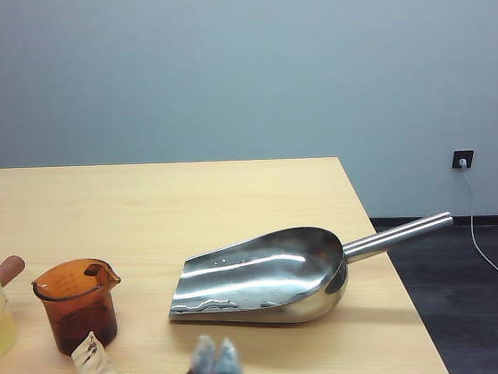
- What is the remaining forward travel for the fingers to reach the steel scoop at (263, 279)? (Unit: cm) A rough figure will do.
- 23cm
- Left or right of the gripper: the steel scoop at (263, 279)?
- Right
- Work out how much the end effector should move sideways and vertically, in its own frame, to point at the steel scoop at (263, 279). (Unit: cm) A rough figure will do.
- 1cm right and 19cm down
